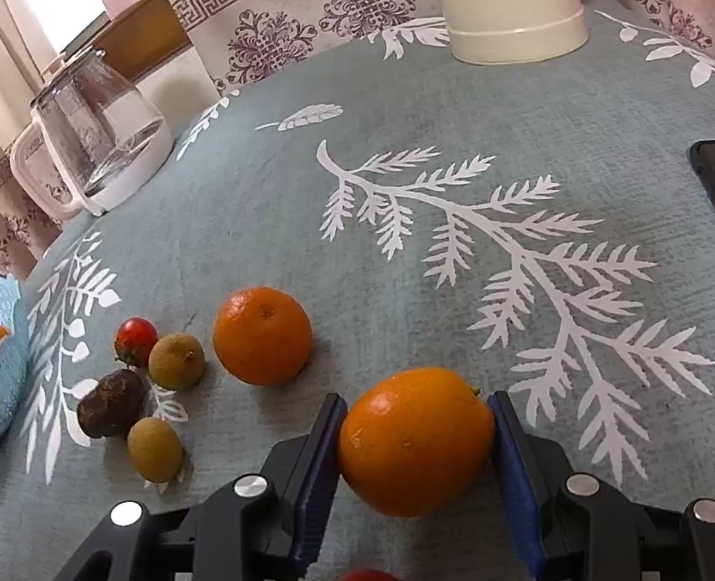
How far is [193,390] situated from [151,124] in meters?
0.444

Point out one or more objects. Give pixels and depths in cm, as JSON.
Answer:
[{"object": "small tomato", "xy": [136, 341], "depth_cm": 21.5}, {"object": "dark brown fruit", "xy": [111, 403], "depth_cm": 18.0}, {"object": "oval orange fruit", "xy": [414, 442], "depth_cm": 9.2}, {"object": "mandarin", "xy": [262, 334], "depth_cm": 15.7}]

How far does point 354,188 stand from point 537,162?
0.101 m

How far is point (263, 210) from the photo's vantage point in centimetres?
27.0

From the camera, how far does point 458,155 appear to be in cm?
22.4

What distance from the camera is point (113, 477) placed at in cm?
17.8

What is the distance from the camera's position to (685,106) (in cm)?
17.5

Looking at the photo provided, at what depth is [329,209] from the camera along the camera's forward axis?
236mm

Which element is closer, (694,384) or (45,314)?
(694,384)

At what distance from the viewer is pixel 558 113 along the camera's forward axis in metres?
0.218

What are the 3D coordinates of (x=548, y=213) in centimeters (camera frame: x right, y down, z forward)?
(8.1, -3.3, 17.0)

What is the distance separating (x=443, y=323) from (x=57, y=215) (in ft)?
1.682

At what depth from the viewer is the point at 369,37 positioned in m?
0.441

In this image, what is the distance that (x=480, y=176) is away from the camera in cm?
20.5

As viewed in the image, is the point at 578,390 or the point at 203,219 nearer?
the point at 578,390

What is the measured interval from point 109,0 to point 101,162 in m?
0.322

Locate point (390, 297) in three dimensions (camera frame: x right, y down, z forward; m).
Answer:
(0.013, 0.003, 0.176)

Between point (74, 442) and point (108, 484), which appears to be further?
point (74, 442)
